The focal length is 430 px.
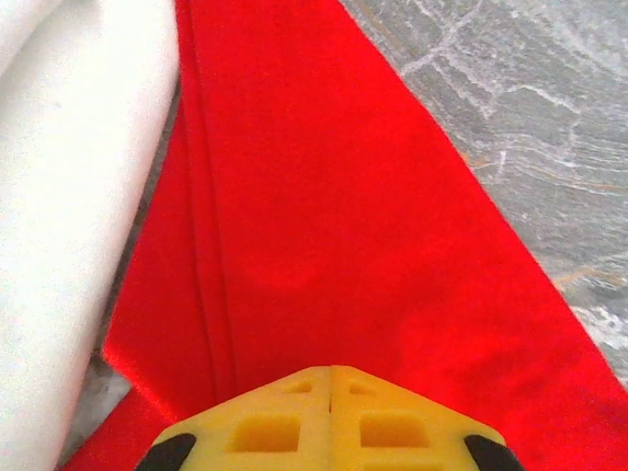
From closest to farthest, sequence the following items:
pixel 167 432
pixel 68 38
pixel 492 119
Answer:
pixel 167 432
pixel 68 38
pixel 492 119

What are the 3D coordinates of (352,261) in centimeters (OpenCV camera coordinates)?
(0.9, 0.6, 10.5)

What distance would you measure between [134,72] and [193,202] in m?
0.031

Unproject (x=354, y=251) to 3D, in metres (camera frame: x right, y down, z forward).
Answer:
(0.010, 0.004, 0.105)

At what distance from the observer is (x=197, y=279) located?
10.0 cm

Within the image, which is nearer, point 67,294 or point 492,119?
point 67,294

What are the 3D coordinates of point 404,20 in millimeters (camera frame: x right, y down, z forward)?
(24, -57, 112)

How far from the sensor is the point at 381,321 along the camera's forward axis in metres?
0.105

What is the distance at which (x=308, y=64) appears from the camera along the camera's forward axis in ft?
0.345

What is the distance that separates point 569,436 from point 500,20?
110mm

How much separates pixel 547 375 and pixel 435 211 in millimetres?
49

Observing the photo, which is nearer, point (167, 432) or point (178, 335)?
point (167, 432)

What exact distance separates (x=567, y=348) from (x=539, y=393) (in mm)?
13

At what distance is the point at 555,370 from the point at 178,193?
0.335 feet

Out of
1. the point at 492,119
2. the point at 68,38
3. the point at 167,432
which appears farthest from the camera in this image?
the point at 492,119

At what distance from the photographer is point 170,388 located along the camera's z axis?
3.83 inches

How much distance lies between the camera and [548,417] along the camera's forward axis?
0.345 ft

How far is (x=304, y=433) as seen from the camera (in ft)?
0.211

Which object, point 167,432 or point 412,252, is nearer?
point 167,432

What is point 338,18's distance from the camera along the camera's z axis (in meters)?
0.106

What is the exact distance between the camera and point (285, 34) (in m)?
0.105

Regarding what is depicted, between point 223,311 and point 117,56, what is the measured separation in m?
0.061

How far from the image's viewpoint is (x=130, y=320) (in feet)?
0.318
